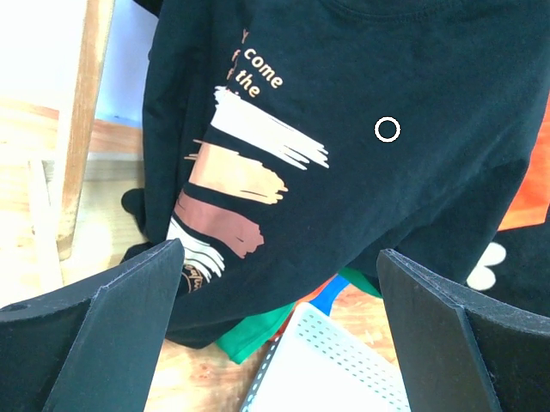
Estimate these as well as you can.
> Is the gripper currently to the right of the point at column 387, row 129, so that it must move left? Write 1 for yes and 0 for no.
0
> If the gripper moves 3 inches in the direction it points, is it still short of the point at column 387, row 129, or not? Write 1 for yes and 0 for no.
1
